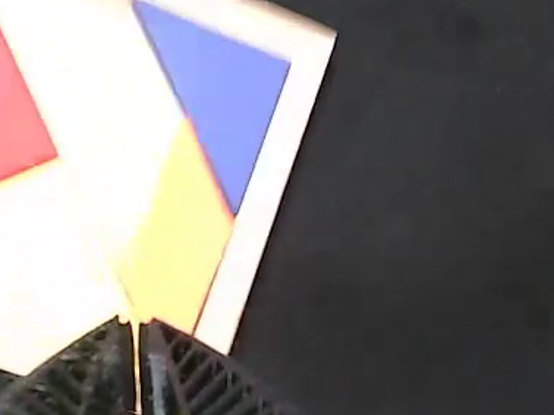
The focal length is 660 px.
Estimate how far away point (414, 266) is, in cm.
19.6
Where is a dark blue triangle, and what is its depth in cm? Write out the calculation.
Location: (224, 82)
Endpoints: (183, 107), (281, 60)
Size in pixels = √((281 - 183)² + (107 - 60)²) = 109 px
True size ≈ 3.1 cm
Depth = focal length × true size / size in pixels = 660 × 3.1 / 109 = 18.8 cm
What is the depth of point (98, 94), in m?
0.184
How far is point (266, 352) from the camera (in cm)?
19.1
